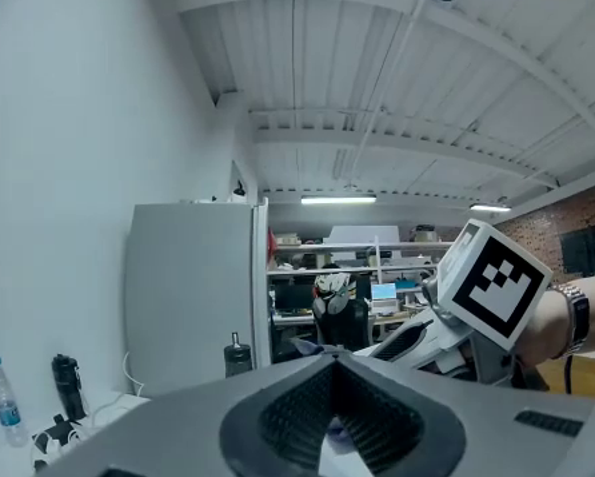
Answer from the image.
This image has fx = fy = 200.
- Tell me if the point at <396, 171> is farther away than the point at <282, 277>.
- nope
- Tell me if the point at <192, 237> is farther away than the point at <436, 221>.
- nope
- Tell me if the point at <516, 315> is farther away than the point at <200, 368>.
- nope
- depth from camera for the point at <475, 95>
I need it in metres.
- 1.34 meters
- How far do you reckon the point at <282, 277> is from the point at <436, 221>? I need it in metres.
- 3.47 meters
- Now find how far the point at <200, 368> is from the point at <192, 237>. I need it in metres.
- 0.48 meters
